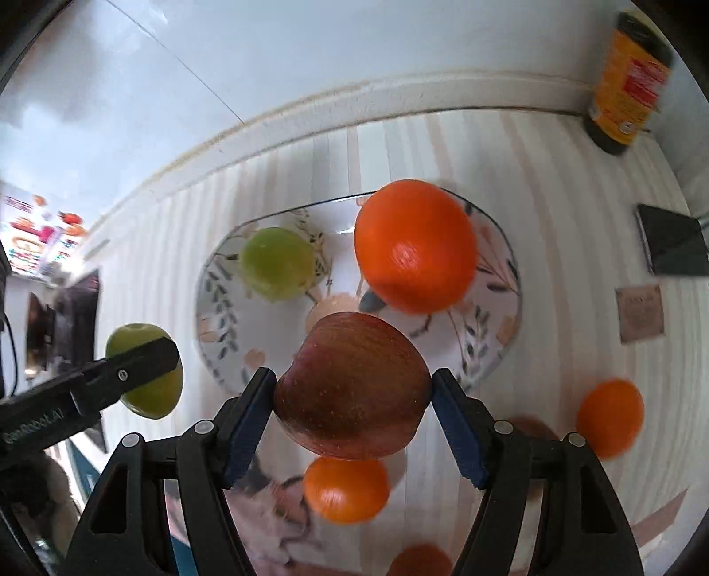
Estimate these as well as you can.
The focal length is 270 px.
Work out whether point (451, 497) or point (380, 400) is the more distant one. point (451, 497)
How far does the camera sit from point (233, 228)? approx. 0.279 m
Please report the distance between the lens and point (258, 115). approx. 0.241 m
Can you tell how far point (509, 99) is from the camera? approx. 0.194 m
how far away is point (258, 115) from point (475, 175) approx. 0.236 m
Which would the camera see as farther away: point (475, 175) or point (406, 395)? point (475, 175)
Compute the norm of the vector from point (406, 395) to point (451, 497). approx. 0.163 m
